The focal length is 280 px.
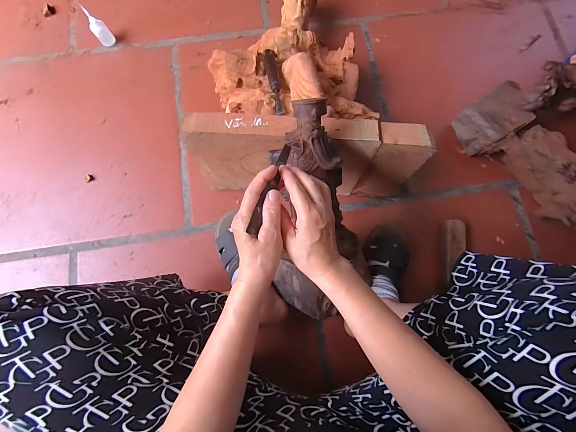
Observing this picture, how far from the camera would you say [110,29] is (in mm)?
744

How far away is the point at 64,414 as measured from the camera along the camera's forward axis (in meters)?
0.30

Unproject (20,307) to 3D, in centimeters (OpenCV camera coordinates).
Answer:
(-30.8, 10.6, 32.2)

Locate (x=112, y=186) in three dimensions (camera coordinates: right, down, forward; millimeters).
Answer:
(-417, -71, 665)

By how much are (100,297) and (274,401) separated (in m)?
0.28

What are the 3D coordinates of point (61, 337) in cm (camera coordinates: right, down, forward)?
(-26.0, 13.9, 32.0)

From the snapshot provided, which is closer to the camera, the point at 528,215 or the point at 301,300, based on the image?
the point at 301,300

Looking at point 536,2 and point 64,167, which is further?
point 536,2

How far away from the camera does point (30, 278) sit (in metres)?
0.61

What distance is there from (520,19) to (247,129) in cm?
89.3

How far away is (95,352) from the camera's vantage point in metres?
0.33

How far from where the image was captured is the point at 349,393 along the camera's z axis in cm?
39.4

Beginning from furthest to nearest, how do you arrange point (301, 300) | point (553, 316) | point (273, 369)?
point (273, 369) → point (301, 300) → point (553, 316)

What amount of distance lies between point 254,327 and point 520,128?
694mm

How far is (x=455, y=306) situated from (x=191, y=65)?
793 millimetres

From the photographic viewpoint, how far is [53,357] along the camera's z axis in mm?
308

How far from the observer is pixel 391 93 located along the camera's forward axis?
75.2 cm

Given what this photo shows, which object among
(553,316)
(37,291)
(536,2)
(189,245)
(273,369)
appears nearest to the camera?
(553,316)

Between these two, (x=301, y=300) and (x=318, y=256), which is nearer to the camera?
(x=318, y=256)

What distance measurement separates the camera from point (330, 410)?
14.74 inches

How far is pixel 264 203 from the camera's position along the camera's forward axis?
34.4 centimetres

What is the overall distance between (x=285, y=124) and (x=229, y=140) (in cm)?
9.5

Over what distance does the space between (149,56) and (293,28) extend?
418mm
